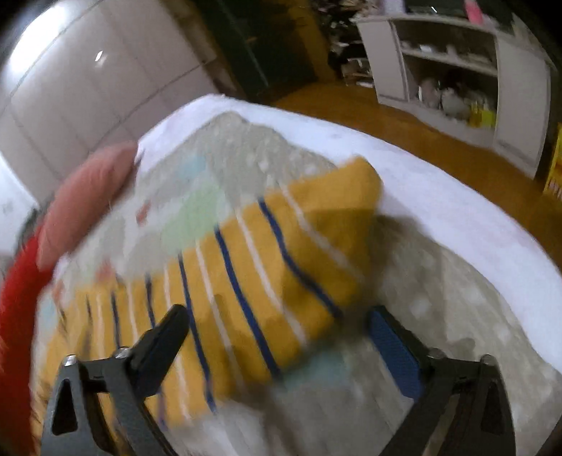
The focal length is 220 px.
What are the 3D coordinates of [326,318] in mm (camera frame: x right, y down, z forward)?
(24, 47, 106)

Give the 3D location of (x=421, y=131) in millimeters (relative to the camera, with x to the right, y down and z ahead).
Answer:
(846, -598, 1045)

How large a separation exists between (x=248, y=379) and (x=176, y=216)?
20.1cm

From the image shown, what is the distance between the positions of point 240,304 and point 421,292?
0.349 feet

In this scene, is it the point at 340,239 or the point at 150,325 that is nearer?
the point at 340,239

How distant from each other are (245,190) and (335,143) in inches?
4.34

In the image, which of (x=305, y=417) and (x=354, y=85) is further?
(x=354, y=85)

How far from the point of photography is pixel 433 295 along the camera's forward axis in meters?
0.093

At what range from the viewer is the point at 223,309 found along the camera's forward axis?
0.430 ft

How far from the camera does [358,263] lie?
0.114 meters

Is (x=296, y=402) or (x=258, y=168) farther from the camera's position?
(x=258, y=168)

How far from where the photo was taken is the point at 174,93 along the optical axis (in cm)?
149.3

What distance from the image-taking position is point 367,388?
0.078 meters

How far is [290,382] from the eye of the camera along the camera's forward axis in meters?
0.095

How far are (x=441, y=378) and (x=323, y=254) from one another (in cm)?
8.5

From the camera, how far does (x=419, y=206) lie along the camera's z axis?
0.138 meters

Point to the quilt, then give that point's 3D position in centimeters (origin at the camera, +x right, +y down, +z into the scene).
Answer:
(443,300), at (8.5, 3.6, 8.8)

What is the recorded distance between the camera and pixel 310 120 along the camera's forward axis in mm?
284
